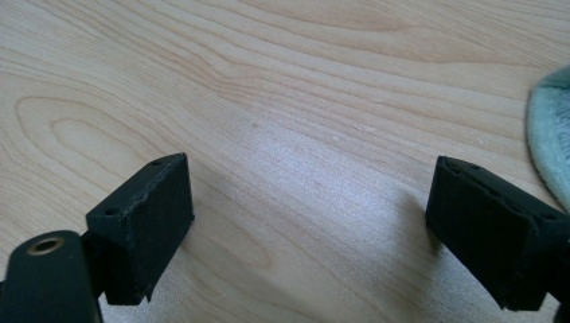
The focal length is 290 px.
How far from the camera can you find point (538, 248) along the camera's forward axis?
2.27 inches

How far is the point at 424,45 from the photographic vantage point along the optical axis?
13.8 cm

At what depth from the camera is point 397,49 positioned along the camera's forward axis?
0.137 metres

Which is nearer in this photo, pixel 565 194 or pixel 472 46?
pixel 565 194

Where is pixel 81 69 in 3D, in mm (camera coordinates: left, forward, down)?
(91, 131, -41)

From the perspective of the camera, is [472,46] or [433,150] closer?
[433,150]

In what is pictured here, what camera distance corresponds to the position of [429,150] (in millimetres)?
113

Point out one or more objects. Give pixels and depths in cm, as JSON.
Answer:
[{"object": "cloth", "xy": [551, 131], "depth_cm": 11.1}]

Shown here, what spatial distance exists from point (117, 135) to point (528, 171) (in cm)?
15.8

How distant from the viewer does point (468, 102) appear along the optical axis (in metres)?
0.123

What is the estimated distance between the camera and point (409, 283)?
9.1cm

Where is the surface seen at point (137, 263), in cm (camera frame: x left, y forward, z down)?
(3.1, 6.2, 2.2)

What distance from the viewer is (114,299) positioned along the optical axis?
63 mm

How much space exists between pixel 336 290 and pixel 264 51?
10.5 cm

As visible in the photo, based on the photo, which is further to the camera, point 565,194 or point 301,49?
point 301,49

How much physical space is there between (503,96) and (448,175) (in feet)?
0.242

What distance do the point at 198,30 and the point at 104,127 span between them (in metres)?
0.064

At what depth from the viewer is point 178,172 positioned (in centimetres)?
8.1
